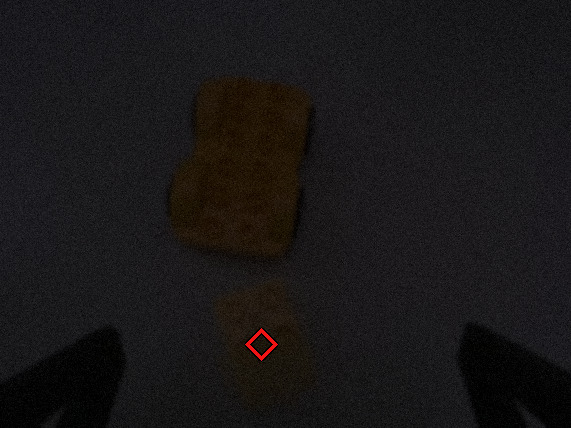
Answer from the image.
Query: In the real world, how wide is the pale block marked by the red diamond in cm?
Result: about 3.2 cm
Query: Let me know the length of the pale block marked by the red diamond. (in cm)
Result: about 5.2 cm
